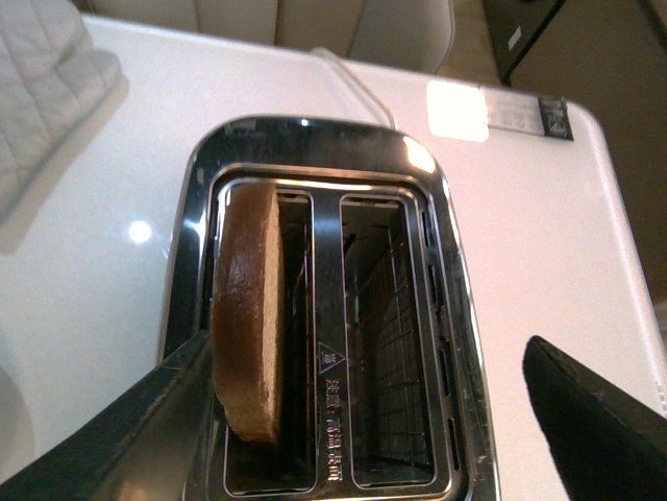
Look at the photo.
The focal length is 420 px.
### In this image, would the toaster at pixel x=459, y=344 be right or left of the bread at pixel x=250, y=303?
right

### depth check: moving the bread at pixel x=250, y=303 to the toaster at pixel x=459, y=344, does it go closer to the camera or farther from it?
farther

